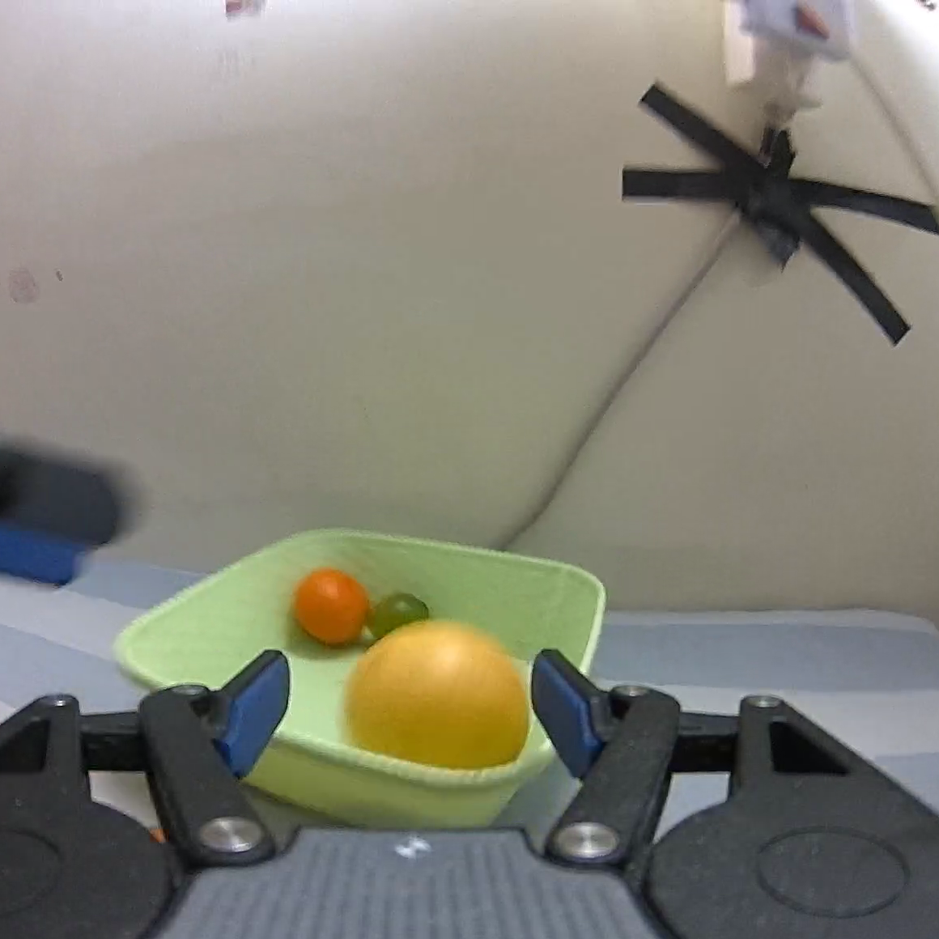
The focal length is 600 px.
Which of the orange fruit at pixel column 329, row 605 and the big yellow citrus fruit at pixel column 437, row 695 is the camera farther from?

the orange fruit

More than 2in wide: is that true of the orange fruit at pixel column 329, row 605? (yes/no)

no

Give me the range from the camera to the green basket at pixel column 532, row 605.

12.4in

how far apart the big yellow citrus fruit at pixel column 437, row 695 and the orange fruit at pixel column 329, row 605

5.2in

